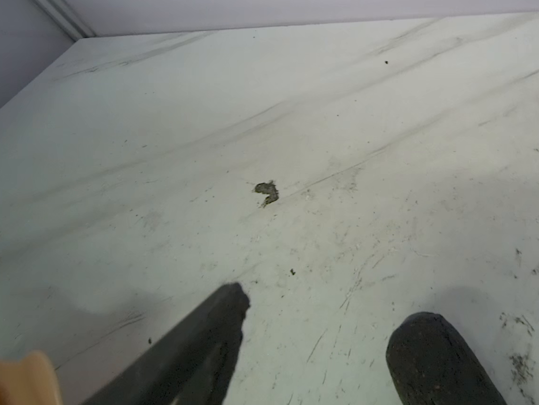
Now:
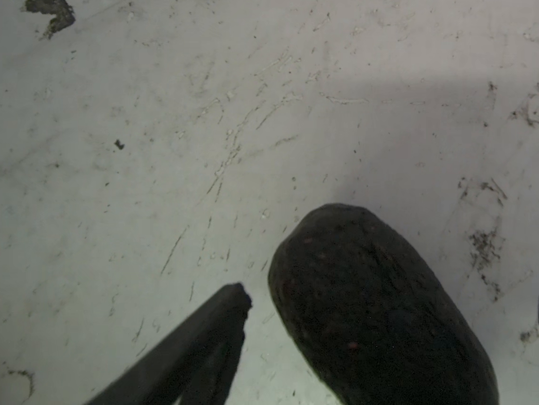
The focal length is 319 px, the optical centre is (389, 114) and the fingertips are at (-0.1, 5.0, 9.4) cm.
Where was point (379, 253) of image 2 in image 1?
[451, 338]
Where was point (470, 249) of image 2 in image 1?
[511, 367]
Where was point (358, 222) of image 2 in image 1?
[438, 319]
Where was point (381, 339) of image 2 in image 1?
[453, 389]
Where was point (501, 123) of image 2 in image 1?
[526, 276]
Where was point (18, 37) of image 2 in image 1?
[248, 206]
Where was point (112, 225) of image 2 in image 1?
[281, 324]
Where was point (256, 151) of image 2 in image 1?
[371, 283]
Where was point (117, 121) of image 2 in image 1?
[293, 257]
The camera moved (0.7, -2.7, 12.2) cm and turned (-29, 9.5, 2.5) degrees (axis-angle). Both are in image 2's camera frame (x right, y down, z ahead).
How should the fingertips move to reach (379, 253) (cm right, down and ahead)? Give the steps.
Match in image 1: (451, 338)
Lens distortion: small, but non-square pixels can throw off triangulation
Depth ≈ 10.5 cm
Right of the camera ≈ -0.3 cm
Down from the camera ≈ 4.3 cm
Offset = (right, down, depth) - fingertips = (-0.3, 4.3, 10.5) - (-0.1, 5.0, 9.4) = (-0.2, -0.7, 1.1) cm
If I closed now, would that point be between the fingertips? maybe
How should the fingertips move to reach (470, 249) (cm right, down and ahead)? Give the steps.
Match in image 1: (511, 367)
Lens distortion: small, but non-square pixels can throw off triangulation
Depth ≈ 14.1 cm
Right of the camera ≈ 3.6 cm
Down from the camera ≈ 5.6 cm
Offset = (right, down, depth) - fingertips = (3.6, 5.6, 14.1) - (-0.1, 5.0, 9.4) = (3.7, 0.6, 4.7) cm
If I closed now, would that point be between the fingertips? no
